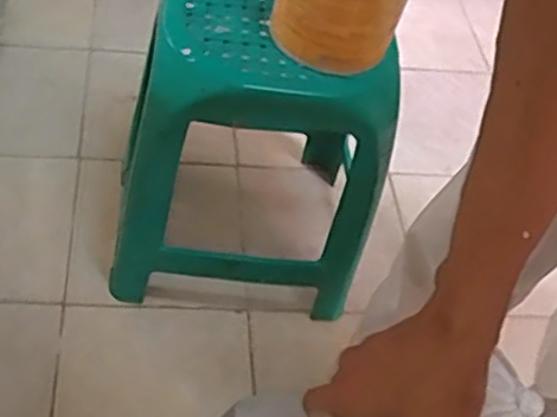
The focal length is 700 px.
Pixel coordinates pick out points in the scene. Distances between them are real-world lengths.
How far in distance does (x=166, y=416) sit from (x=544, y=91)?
0.85m

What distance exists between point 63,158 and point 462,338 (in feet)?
3.47

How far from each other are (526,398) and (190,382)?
723 mm

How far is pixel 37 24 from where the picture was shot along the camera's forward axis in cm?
153.0

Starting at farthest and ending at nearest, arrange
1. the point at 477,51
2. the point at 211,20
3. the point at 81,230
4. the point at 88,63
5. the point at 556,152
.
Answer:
the point at 477,51 → the point at 88,63 → the point at 81,230 → the point at 211,20 → the point at 556,152

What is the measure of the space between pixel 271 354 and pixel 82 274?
13.59 inches

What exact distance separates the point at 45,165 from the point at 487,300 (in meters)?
1.05

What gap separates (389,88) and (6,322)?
0.70 m

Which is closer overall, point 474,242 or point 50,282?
point 474,242

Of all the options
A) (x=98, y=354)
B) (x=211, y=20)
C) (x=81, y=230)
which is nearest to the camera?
(x=211, y=20)

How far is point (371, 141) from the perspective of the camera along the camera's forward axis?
0.89 m

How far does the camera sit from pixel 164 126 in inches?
33.50

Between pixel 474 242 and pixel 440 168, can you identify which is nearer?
pixel 474 242

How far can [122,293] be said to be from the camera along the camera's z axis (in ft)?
3.71

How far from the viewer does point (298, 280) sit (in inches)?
43.00

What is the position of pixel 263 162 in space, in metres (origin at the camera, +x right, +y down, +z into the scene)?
(-0.031, -0.091, 1.377)

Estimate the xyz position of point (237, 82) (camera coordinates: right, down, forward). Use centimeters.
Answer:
(-5.0, -15.4, 83.8)

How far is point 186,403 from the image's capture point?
1.08m

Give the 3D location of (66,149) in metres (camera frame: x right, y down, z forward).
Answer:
(-0.417, -0.115, 1.330)

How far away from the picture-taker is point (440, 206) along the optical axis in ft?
2.35

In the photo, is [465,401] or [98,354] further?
[98,354]

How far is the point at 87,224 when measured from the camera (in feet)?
4.06

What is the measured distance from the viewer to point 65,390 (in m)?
1.06
